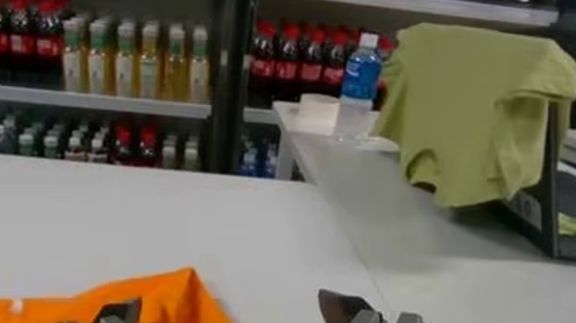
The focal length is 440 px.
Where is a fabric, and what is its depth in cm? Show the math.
Position in the image: (477, 81)
Opposite edges: (461, 204), (488, 30)
Size in the image = √((488 − 461)² + (204 − 30)²) = 176 px
Real size ≈ 20.5 cm
Distance = focal length × real size ÷ size in the image = 440 × 20.5 ÷ 176 = 51.2 cm
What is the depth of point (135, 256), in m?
0.426
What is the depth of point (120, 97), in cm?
127.1
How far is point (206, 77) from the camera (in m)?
1.284
